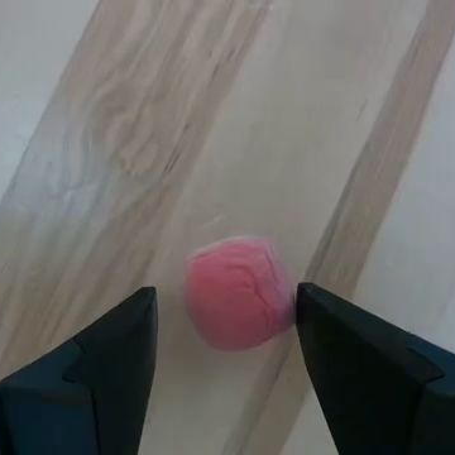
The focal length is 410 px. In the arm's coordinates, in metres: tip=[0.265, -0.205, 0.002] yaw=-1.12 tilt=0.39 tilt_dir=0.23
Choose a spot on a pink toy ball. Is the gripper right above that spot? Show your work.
Pink toy ball: pixel (239, 295)
Going straight down, the gripper lands at: (222, 300)
Error right in the picture: about 0.005 m
Error up in the picture: about 0.002 m
Picture right, in the arm's axes = (cos(yaw), sin(yaw)) = (cos(-1.12), sin(-1.12)) = (0.436, -0.900)
Picture up, in the arm's axes = (-sin(yaw), cos(yaw)) = (0.900, 0.436)
Move = error right * picture right + error up * picture up = 0.005 * (0.436, -0.900) + 0.002 * (0.900, 0.436) = (0.004, -0.004) m
Target = tip + move = (0.265, -0.205) + (0.004, -0.004) = (0.269, -0.209) m
Distance to move = sqrt(0.004^2 + (-0.004)^2) = 0.006 m
Lined up (within 0.02 m)? 0.006 < 0.02, so yes
